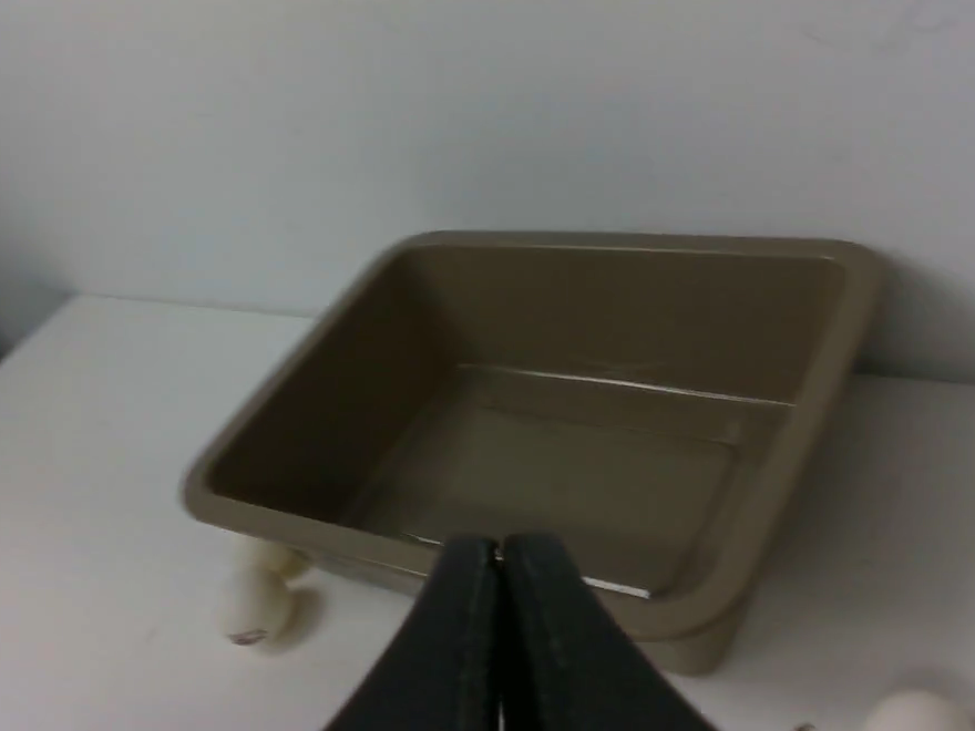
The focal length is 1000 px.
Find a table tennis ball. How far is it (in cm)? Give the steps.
Location: (254, 596)
Edge pixels: (214, 606), (291, 606)
Size in pixels = 291 - 214 = 77 px
Actual size ~ 4.1 cm
Depth = focal length * actual size / size in pixels = 1000 * 4.1 / 77 = 53.2 cm
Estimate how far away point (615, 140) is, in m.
0.520
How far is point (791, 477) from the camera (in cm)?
38.5
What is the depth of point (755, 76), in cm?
45.2
